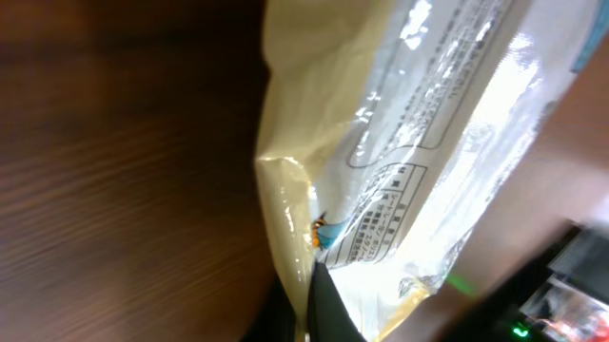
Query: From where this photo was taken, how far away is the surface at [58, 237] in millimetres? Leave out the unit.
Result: 69
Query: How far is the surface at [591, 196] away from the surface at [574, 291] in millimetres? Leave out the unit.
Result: 123
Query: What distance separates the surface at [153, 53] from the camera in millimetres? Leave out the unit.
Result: 64
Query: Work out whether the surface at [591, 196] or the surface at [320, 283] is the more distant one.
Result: surface at [591, 196]
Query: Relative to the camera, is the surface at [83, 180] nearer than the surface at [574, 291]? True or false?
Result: True.
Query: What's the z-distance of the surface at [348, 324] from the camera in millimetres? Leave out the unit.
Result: 60
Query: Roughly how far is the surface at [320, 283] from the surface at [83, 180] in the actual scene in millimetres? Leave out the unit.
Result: 60
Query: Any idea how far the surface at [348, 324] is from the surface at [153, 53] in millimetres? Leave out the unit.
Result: 68
